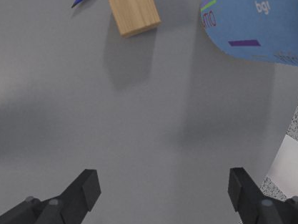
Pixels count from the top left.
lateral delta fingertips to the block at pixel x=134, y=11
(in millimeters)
17 millimeters left.
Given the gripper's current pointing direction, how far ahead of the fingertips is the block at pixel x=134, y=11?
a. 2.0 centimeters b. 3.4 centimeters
a.
